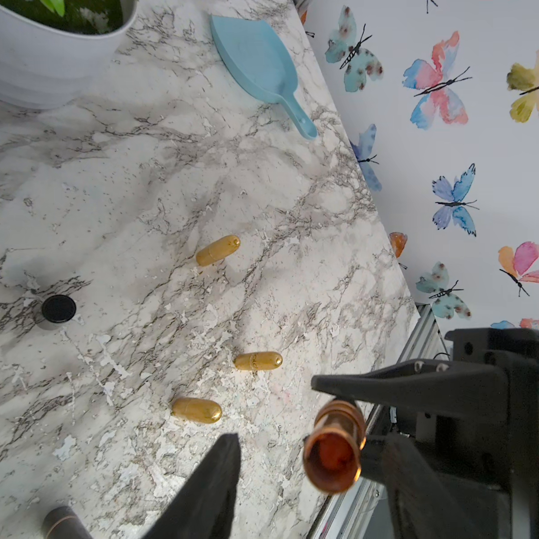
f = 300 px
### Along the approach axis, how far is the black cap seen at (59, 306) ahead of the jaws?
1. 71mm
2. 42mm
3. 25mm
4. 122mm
4

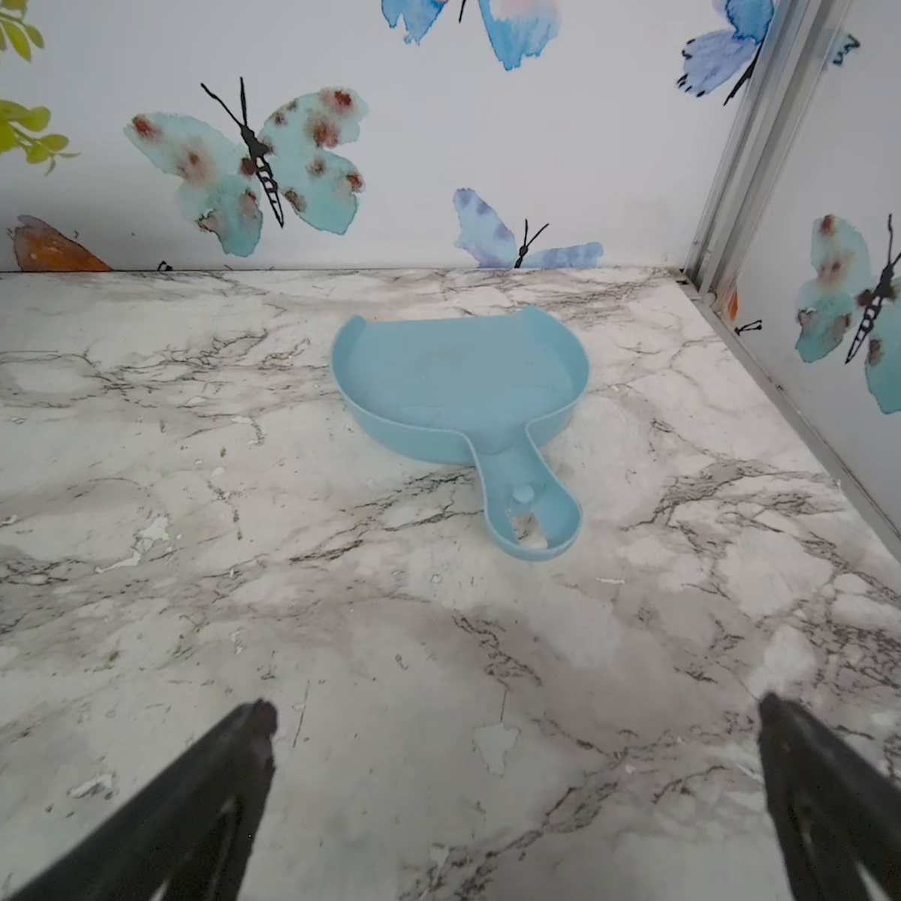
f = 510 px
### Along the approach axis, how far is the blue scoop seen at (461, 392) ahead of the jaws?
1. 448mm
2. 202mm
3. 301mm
2

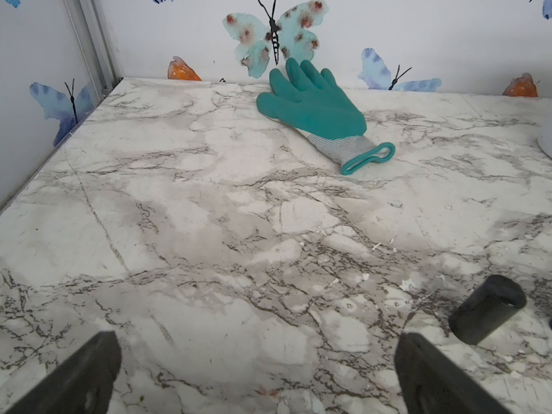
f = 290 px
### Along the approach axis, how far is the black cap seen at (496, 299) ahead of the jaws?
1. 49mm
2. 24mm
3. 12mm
1

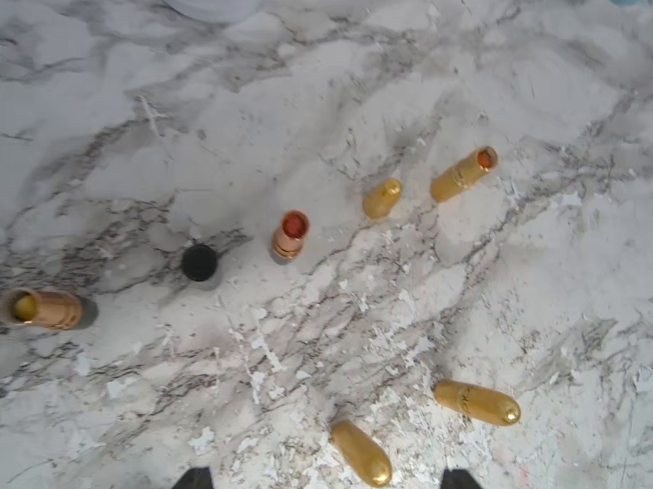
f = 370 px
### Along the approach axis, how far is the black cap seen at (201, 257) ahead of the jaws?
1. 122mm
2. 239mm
1

